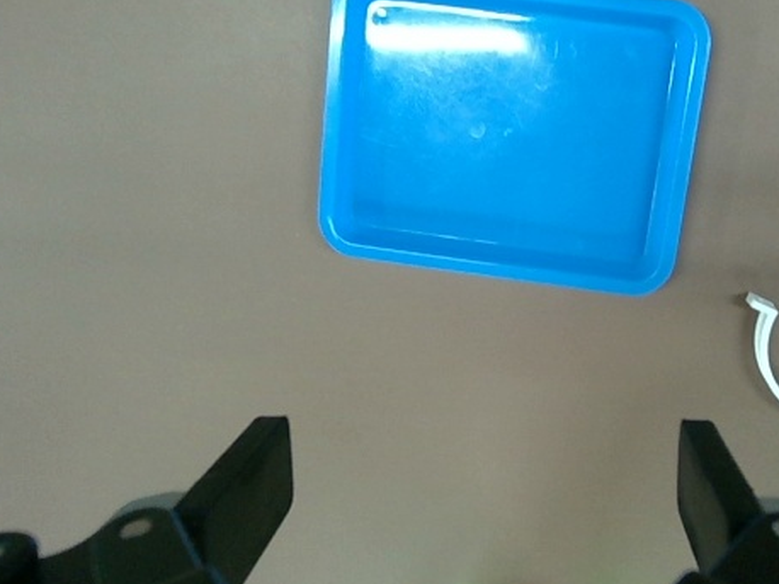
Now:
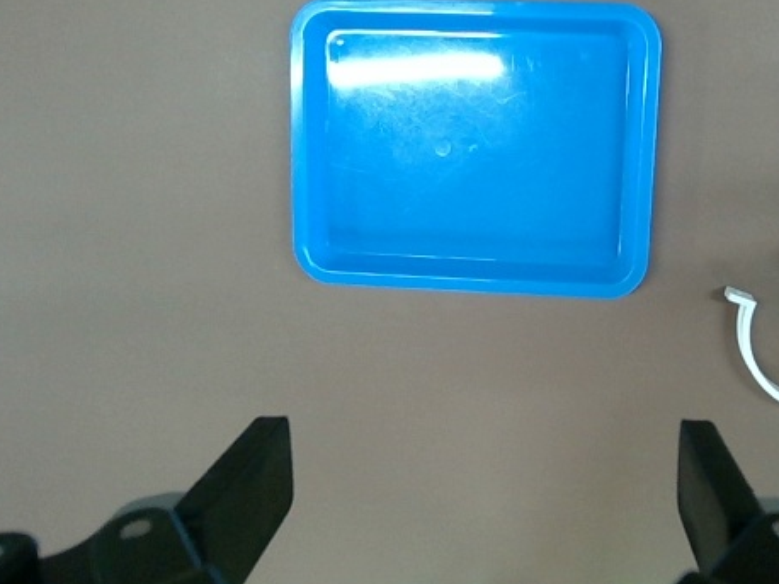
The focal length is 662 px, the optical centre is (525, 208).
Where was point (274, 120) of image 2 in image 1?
[308, 86]
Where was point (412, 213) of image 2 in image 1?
[440, 193]
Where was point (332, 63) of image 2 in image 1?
[372, 34]
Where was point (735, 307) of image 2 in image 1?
[755, 313]
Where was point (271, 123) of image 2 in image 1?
[304, 89]
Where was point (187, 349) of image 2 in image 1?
[201, 310]
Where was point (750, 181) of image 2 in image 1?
out of view
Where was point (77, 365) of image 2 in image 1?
[88, 315]
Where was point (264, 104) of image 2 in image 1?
[299, 69]
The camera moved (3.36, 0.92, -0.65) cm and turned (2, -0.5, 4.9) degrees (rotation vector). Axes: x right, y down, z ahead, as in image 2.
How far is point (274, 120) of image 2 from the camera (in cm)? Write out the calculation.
In image 1: (308, 86)
Lens distortion: small
With the camera's turn undone = (308, 86) rotated by (-2, 0.5, -4.9) degrees = (307, 129)
Disparity in x = 307 - 274 = 33 px
Pixels from centre = 307 - 525 = -218 px
Depth = (focal length * move right - pixels from centre * move ahead) / disparity = (662 * 3.36 - (-218) * (-0.65)) / 33 = (2224.32 - 141.7) / 33 = 2082.62 / 33 = 63.1 cm
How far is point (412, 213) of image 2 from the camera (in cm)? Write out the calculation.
In image 1: (440, 193)
Lens distortion: small
With the camera's turn undone = (440, 193) rotated by (-2, 0.5, -4.9) degrees = (446, 223)
Disparity in x = 446 - 412 = 34 px
Pixels from centre = 446 - 525 = -79 px
Depth = (focal length * move right - pixels from centre * move ahead) / disparity = (662 * 3.36 - (-79) * (-0.65)) / 34 = (2224.32 - 51.35) / 34 = 2172.97 / 34 = 63.9 cm
